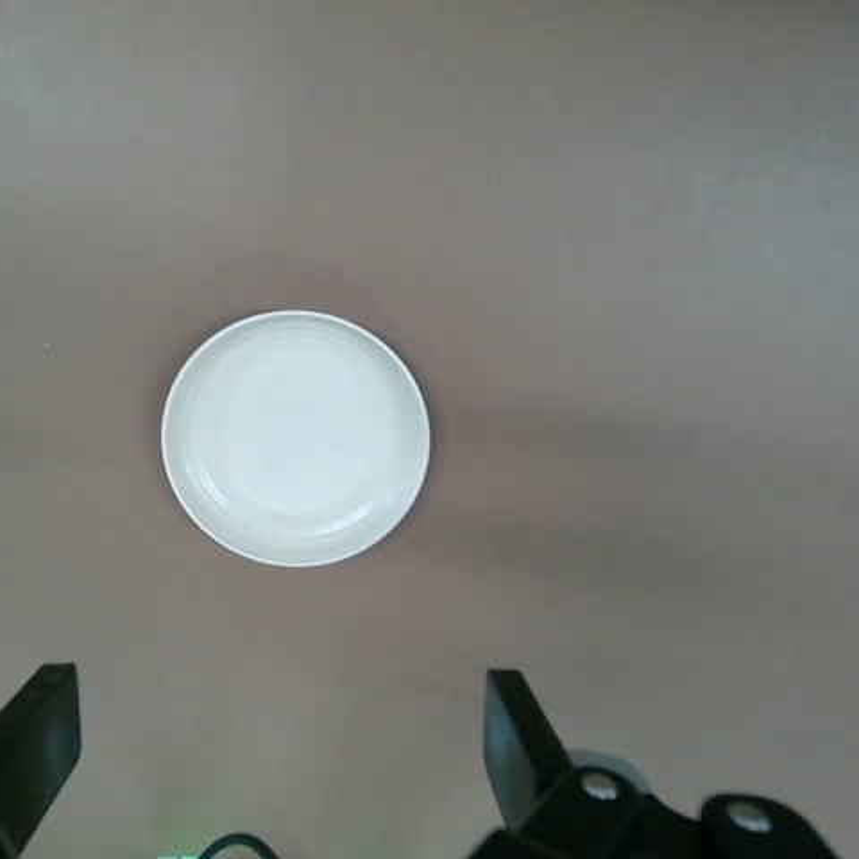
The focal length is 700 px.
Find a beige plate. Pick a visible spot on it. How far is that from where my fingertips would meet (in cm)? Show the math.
Where the fingertips would meet: at (288, 684), depth ≈ 16.4 cm
Beige plate: at (296, 439), depth ≈ 53.7 cm
Ahead = object depth − fingertip depth = 53.7 − 16.4 = 37.3 cm
Right of the fingertips ≈ -1.8 cm
Down from the fingertips ≈ -5.4 cm
Total distance = √(ahead² + right² + down²) = √(37.3² + (-1.8)² + (-5.4)²) = 37.7 cm
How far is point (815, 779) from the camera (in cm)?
61.6
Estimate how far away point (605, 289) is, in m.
0.504
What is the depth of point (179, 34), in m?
0.463
